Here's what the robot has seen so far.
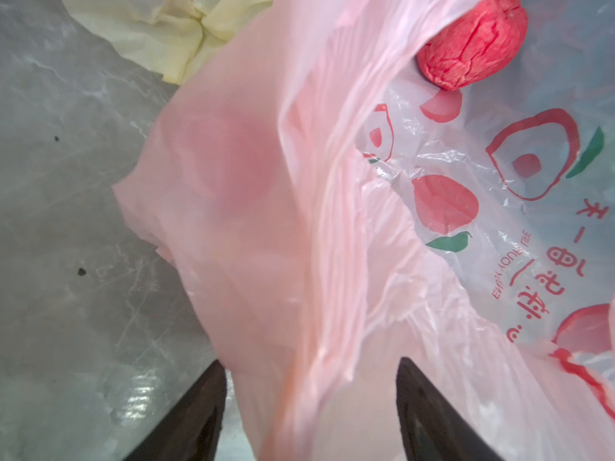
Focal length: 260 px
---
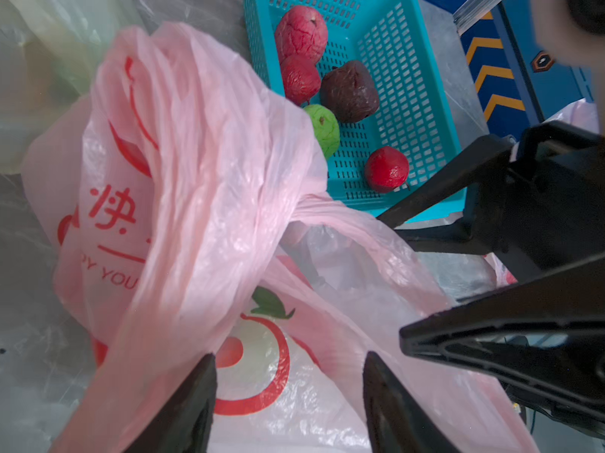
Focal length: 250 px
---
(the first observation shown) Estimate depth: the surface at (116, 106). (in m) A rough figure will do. 0.15
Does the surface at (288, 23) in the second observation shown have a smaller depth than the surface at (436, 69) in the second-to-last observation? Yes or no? no
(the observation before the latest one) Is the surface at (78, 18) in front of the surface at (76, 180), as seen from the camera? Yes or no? yes
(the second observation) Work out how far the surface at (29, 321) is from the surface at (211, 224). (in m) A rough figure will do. 0.22
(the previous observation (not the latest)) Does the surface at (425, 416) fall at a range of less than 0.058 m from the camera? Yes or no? no
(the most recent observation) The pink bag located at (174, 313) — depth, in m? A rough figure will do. 0.09
